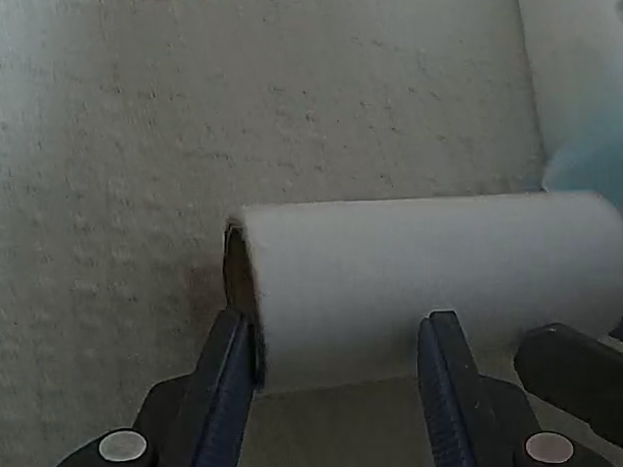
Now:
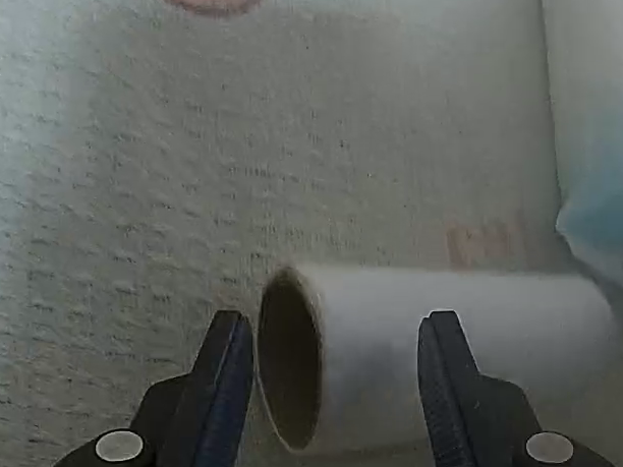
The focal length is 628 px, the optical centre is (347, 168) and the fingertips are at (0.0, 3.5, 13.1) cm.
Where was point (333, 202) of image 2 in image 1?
[304, 180]
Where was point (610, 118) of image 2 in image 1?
[590, 68]
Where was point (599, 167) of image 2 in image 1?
[582, 119]
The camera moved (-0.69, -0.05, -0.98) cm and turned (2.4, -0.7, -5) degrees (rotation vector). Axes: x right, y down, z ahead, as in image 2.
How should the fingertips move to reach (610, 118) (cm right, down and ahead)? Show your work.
Match in image 1: (590, 68)
Lens distortion: too large to triangulate
Depth: about 22.2 cm
Right of the camera: about 9.9 cm
Down from the camera: about -1.9 cm
From the fingertips = (right, down, depth) - fingertips = (9.9, -1.9, 22.2) - (0.0, 3.5, 13.1) = (9.9, -5.4, 9.1) cm
Is that point where the fingertips would close? no
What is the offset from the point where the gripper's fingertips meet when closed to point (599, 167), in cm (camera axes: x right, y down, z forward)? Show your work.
Match in image 1: (582, 119)
Lens distortion: too large to triangulate
Depth: about 21.8 cm
Right of the camera: about 9.2 cm
Down from the camera: about 0.0 cm
From the fingertips = (right, down, depth) - fingertips = (9.2, 0.0, 21.8) - (0.0, 3.5, 13.1) = (9.2, -3.5, 8.7) cm
Is that point where the fingertips would close? no
